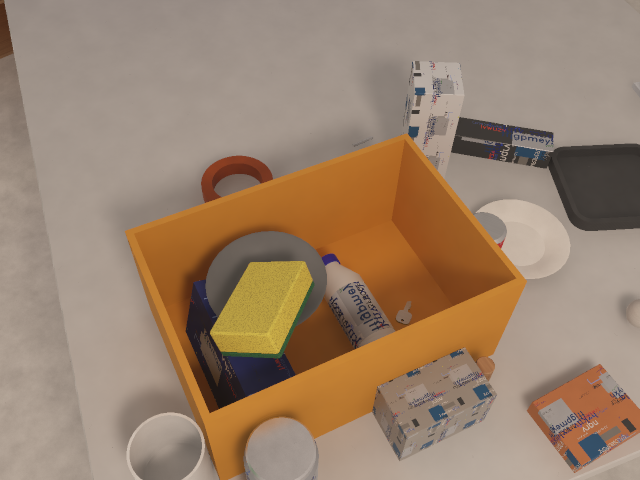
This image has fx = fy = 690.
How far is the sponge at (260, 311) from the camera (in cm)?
78.2
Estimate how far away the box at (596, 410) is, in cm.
87.6
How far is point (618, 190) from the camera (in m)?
1.075
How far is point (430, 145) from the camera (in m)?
0.994
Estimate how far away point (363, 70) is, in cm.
124.4
